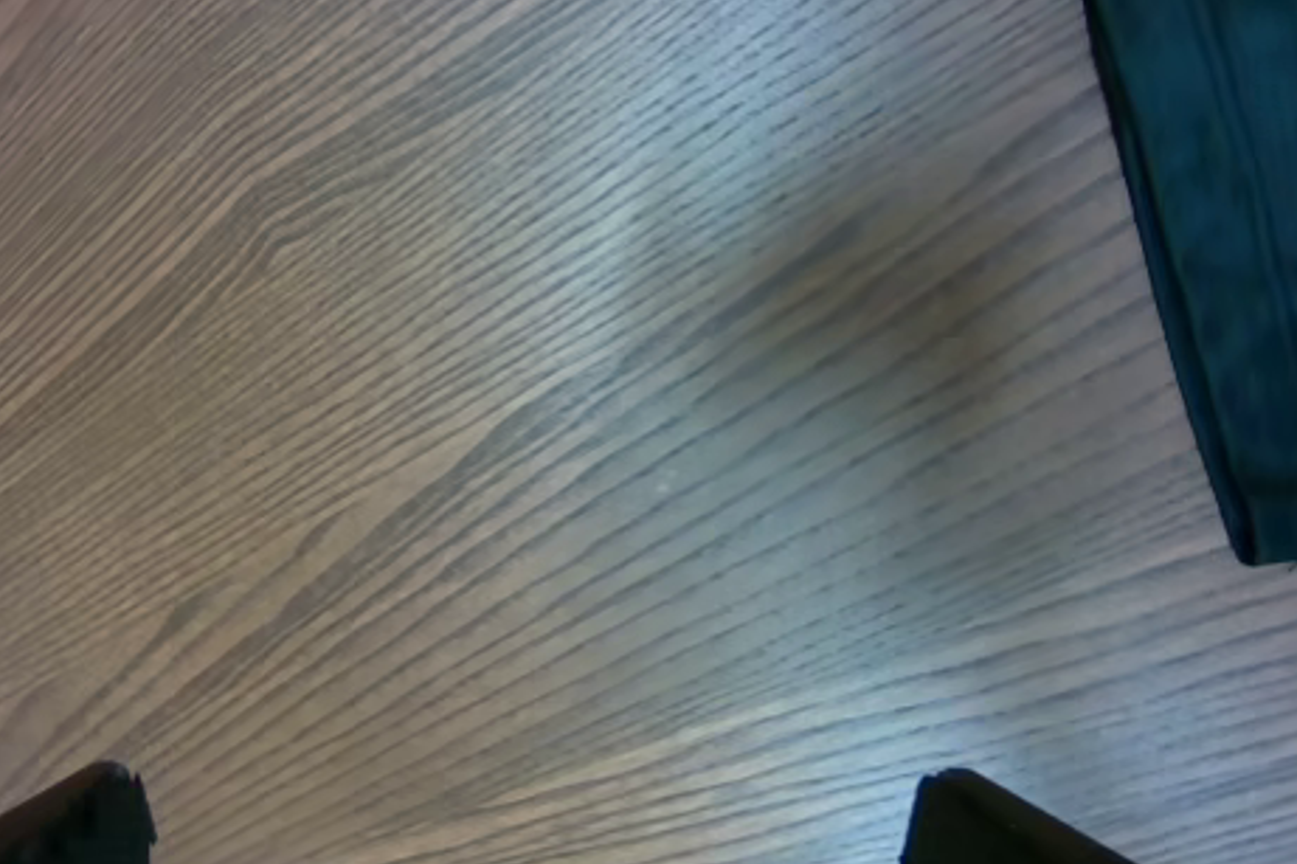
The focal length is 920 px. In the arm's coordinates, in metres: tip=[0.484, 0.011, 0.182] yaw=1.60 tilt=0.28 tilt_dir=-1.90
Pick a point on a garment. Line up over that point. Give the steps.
Garment: at (1270, 88)
Going straight down, the gripper lands at: (699, 399)
Gap right in the image ≈ 0.120 m
Gap up in the image ≈ 0.083 m
Image right, in the arm's axes = (cos(yaw), sin(yaw)) = (cos(1.60), sin(1.60)) = (-0.029, 1.000)
Image up, in the arm's axes = (-sin(yaw), cos(yaw)) = (-1.000, -0.029)
Move = gap right × image right + gap up × image up = 0.120 × (-0.029, 1.000) + 0.083 × (-1.000, -0.029) = (-0.086, 0.118) m
Target = tip + move = (0.484, 0.011) + (-0.086, 0.118) = (0.398, 0.129) m
Distance to move = √((-0.086)² + 0.118²) = 0.146 m
Lined up before moving (within 0.02 m)? 0.146 ≥ 0.02, so no
